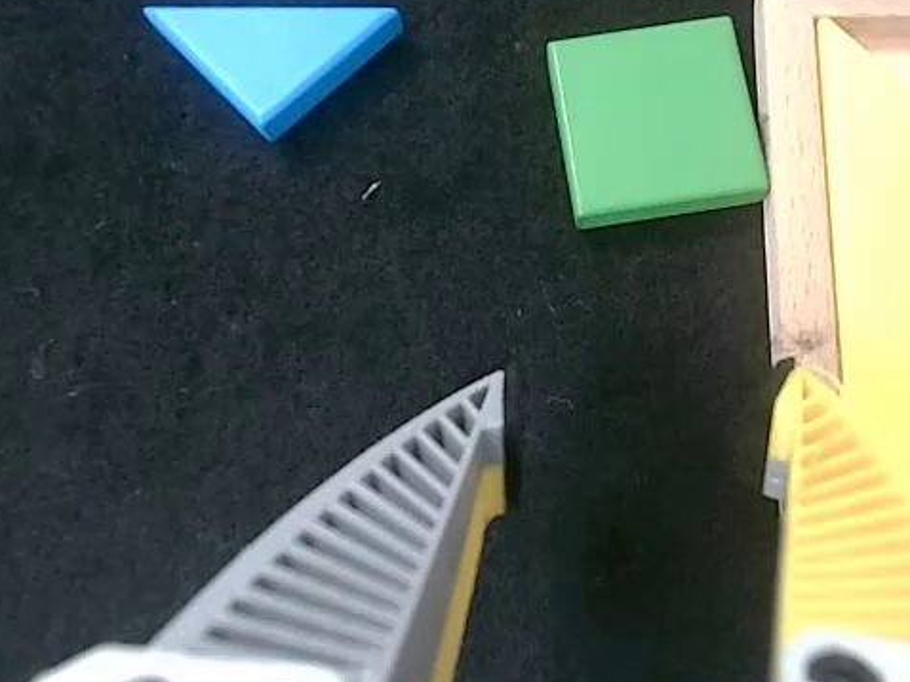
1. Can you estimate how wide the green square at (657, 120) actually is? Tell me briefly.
35 mm or so.
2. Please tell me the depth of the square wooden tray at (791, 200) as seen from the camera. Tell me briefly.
Estimated at 154 mm.
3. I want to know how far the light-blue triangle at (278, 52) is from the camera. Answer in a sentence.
I'd say 159 mm.
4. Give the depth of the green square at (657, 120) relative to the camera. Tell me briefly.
Approximately 155 mm.
